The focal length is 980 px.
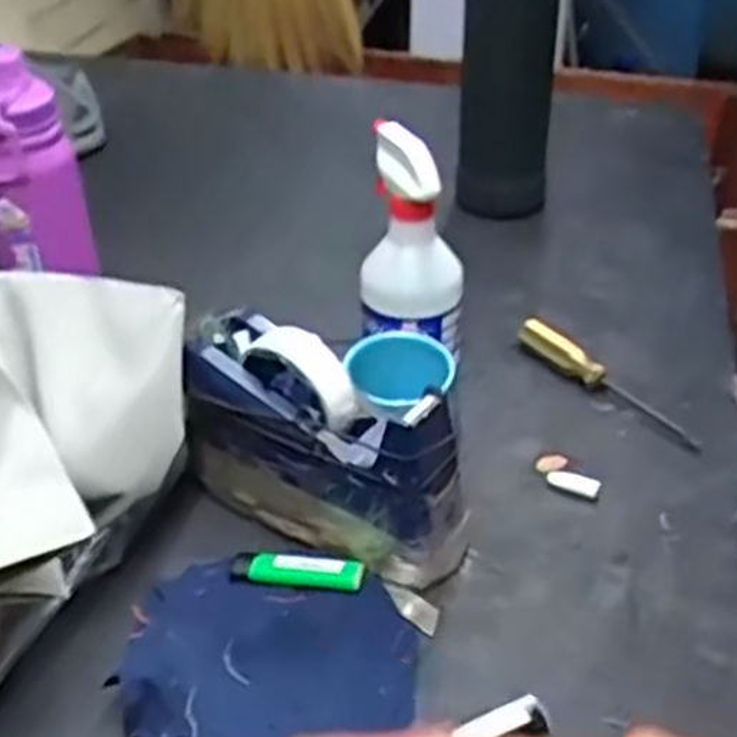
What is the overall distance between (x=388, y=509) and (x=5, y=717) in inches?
9.33

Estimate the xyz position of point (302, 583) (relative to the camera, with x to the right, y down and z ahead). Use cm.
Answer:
(-4.0, 13.2, 59.6)

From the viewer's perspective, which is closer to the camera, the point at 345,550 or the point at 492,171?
the point at 345,550

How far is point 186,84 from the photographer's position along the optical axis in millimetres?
1399

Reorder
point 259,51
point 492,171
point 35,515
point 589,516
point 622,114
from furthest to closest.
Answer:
point 259,51
point 622,114
point 492,171
point 589,516
point 35,515

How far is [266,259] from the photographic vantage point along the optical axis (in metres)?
0.981

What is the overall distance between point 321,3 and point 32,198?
1296mm

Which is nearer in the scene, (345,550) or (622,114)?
(345,550)

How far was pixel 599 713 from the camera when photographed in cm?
51.7

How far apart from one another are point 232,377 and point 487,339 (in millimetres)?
268

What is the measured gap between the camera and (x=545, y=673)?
1.759ft

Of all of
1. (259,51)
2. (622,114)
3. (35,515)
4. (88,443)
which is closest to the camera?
(35,515)

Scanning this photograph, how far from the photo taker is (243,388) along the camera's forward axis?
62.0 centimetres

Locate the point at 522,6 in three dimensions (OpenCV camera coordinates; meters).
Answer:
(0.141, -0.329, 0.899)

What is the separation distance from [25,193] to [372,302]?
26.2cm

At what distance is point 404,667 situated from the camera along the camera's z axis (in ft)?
1.803

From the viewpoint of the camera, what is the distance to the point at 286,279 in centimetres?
97.4

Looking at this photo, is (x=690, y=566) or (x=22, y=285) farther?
(x=22, y=285)

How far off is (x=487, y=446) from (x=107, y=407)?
273 millimetres

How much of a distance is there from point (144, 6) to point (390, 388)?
6.139ft

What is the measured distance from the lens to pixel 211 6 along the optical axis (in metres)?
1.998

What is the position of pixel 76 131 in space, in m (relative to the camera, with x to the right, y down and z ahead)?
(-0.341, -0.277, 1.178)

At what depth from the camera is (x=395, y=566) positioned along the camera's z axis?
23.53 inches
